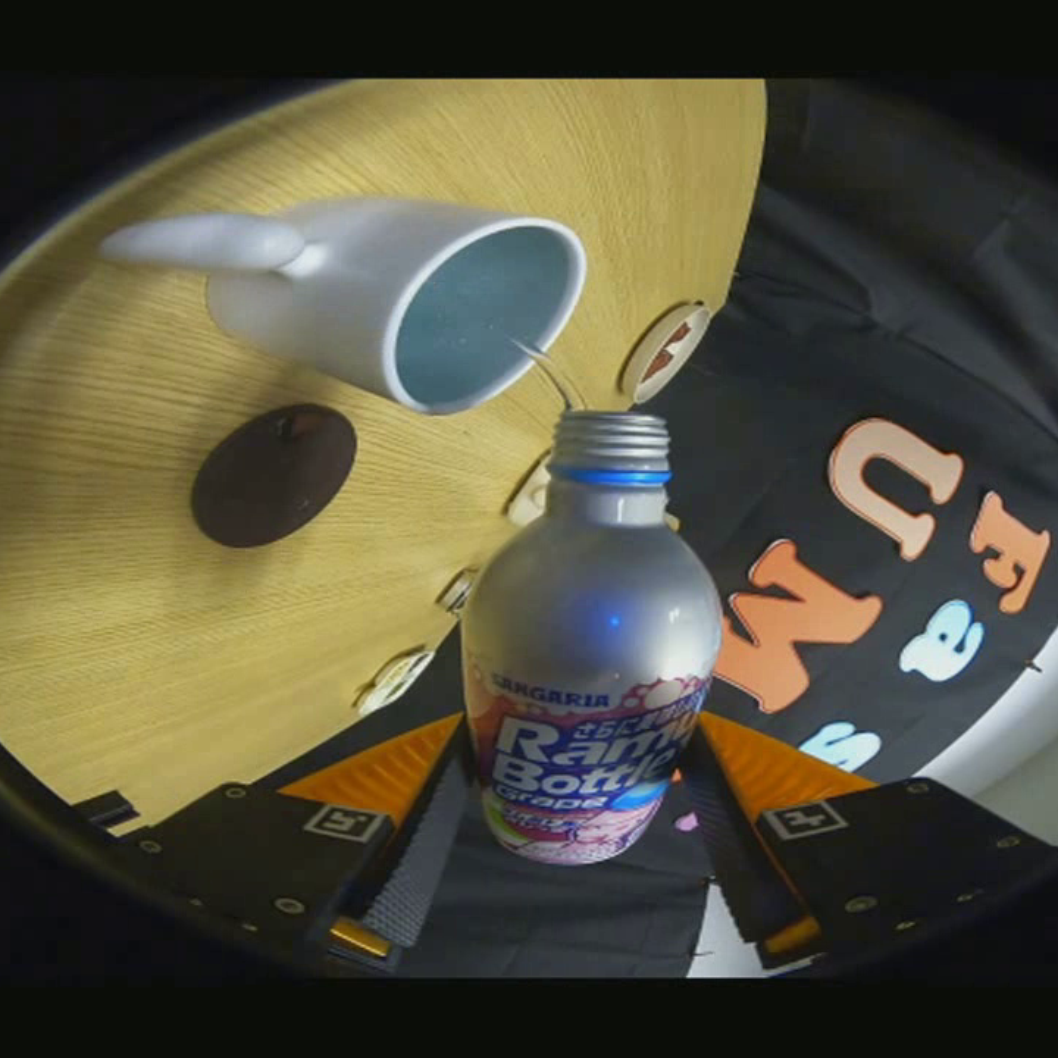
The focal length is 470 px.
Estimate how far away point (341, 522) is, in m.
0.276
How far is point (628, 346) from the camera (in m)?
0.507
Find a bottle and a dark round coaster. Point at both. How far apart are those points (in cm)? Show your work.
Bottle: pixel (592, 607), depth ≈ 9.7 cm
Dark round coaster: pixel (274, 472), depth ≈ 20.0 cm
Offset across the image ≈ 15.9 cm
Depth offset = 20.0 - 9.7 = 10.3 cm
Total distance = sqrt(offset across the image^2 + depth offset^2) = sqrt(15.9^2 + 10.3^2) = 18.9 cm
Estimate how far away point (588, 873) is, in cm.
71.1
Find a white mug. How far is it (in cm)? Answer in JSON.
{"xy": [384, 288], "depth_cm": 8.8}
